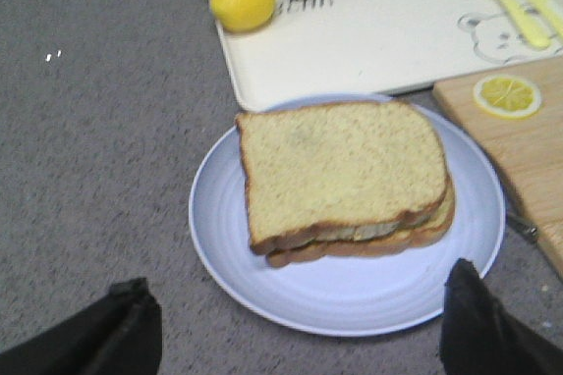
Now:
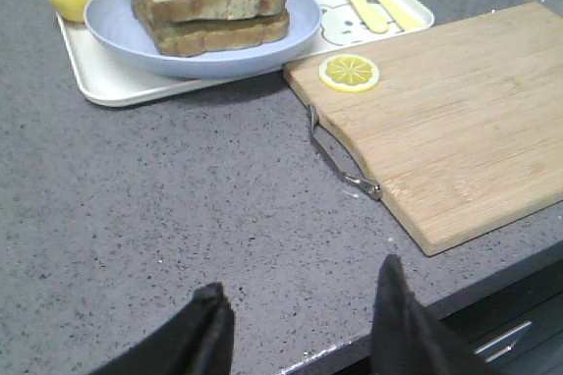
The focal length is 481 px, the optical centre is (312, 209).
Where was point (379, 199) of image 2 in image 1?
[535, 242]
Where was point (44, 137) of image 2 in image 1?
[205, 145]
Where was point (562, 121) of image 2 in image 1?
out of view
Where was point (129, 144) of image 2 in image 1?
hidden
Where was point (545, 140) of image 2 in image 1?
out of view
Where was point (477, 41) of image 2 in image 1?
out of view
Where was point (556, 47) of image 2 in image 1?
out of view
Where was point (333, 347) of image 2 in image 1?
out of view
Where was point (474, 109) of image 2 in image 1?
out of view
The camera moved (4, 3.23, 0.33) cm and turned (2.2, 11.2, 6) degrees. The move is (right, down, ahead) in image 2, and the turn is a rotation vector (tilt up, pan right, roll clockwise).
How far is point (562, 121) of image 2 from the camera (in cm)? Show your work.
In image 1: out of view, so can't triangulate
Depth ~ 42.0 cm
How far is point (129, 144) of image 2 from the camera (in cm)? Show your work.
In image 1: hidden, so can't triangulate
Depth ~ 40.2 cm
